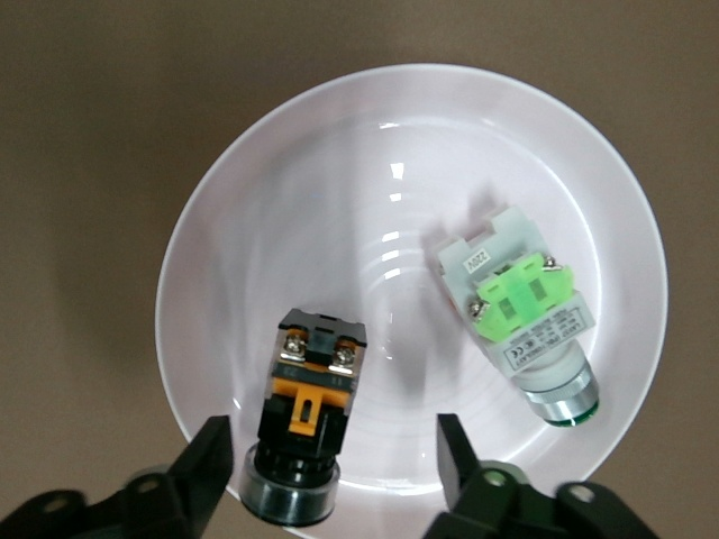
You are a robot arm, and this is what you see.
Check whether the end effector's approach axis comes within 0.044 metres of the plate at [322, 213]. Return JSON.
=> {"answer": false}
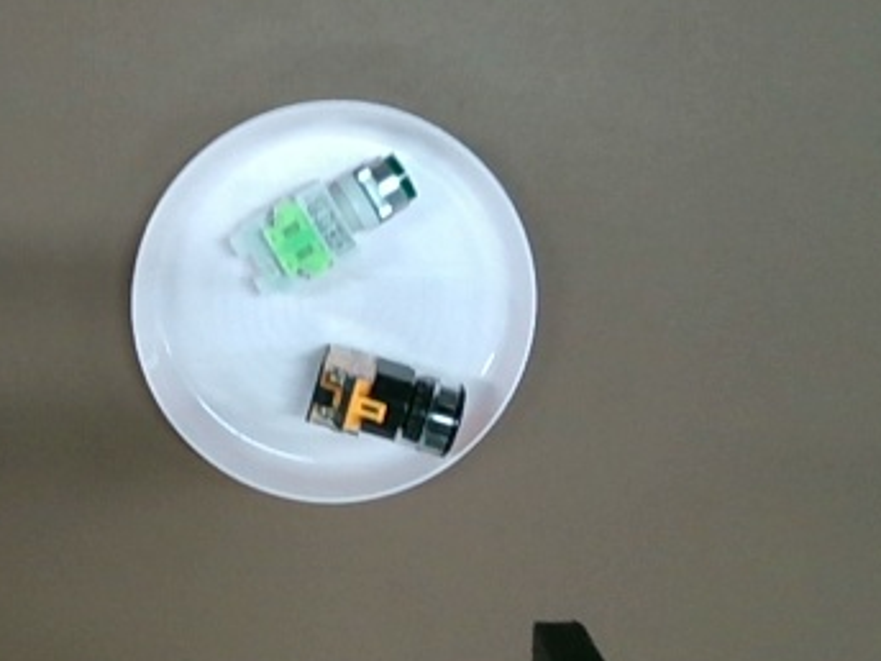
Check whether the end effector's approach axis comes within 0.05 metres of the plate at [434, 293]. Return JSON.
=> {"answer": false}
